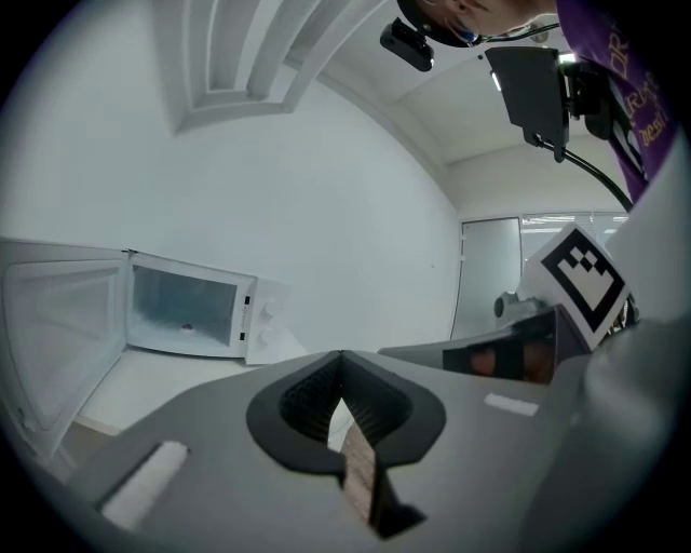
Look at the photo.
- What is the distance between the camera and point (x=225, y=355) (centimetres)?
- 35.4 cm
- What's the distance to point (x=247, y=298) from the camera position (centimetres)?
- 38.8 cm
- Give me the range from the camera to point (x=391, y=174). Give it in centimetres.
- 127.1 cm
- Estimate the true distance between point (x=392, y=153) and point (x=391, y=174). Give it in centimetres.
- 26.2 cm
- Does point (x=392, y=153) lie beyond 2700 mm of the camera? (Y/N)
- N
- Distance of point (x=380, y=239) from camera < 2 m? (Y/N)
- Y
